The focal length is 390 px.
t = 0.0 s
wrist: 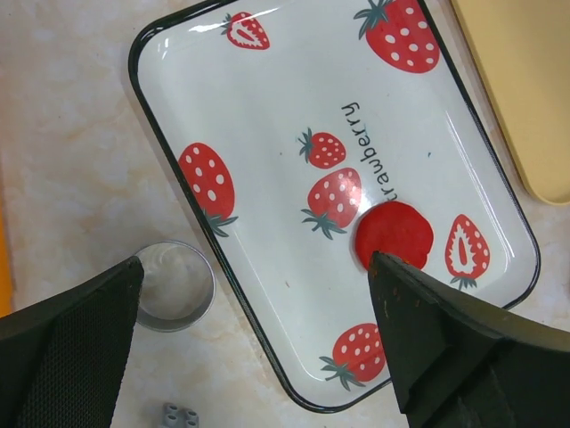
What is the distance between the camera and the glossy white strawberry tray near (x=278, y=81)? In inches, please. 13
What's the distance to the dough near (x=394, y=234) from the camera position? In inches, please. 13
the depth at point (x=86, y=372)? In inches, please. 4
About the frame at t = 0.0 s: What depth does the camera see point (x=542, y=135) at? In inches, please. 15
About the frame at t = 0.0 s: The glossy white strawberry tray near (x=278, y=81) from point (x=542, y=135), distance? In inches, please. 11
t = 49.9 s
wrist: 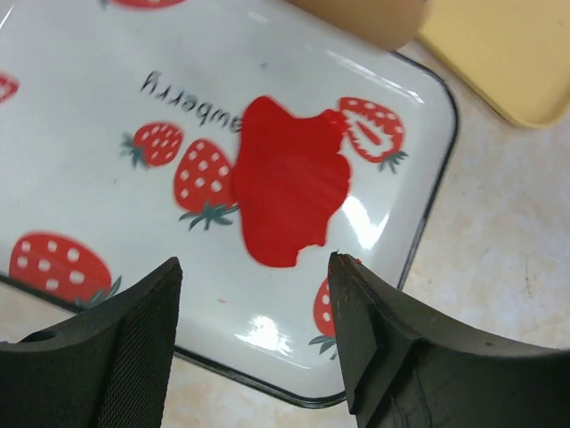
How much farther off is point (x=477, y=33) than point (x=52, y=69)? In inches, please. 3
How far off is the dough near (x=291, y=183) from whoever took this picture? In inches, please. 11
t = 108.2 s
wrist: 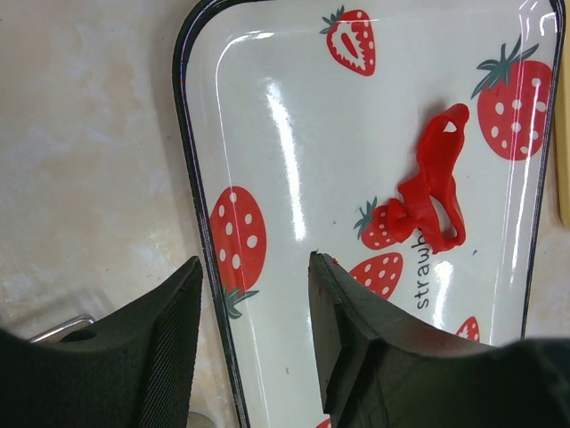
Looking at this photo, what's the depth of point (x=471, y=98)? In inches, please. 11
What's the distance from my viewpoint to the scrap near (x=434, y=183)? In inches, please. 10
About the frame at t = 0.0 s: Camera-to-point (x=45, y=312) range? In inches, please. 3
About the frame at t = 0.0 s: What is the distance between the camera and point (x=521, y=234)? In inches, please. 15
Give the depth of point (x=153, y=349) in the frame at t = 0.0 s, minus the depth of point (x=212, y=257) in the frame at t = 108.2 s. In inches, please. 4
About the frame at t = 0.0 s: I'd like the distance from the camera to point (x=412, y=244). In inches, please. 14
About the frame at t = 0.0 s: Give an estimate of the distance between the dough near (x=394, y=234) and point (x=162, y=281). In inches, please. 8
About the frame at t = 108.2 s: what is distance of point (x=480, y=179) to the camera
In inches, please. 12
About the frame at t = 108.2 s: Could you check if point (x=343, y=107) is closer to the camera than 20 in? yep
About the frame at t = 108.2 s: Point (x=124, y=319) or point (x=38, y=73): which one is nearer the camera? point (x=124, y=319)
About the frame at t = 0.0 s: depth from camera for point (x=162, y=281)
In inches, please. 12
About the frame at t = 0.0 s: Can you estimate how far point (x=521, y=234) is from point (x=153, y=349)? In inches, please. 14
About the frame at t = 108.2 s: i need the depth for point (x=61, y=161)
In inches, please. 7
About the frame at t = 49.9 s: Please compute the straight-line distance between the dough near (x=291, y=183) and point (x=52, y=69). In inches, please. 7
